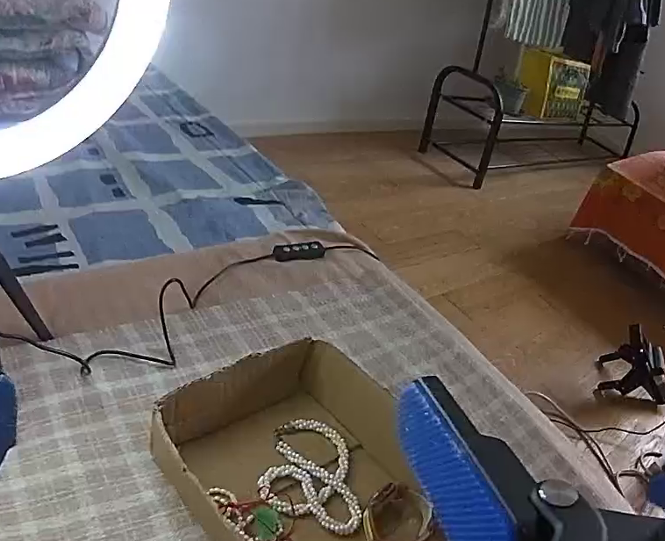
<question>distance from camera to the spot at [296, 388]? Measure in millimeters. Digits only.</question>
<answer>488</answer>
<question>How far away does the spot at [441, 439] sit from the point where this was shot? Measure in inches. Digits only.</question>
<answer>4.0</answer>
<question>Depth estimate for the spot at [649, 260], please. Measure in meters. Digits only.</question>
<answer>1.504</answer>
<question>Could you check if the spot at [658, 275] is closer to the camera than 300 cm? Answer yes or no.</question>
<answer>yes</answer>
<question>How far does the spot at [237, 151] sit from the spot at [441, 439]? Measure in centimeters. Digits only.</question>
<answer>93.8</answer>
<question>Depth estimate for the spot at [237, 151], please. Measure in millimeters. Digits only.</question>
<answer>981</answer>
